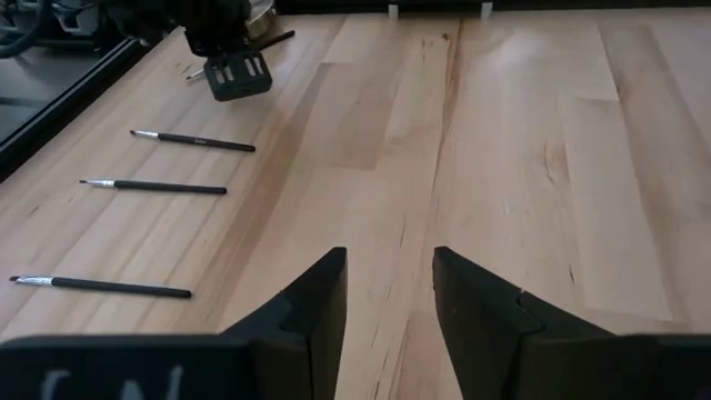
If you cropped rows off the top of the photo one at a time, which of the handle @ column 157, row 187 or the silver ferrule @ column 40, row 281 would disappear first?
the handle
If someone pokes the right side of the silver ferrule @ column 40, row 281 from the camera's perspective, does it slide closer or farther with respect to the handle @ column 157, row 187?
farther
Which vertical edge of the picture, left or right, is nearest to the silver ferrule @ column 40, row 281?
left
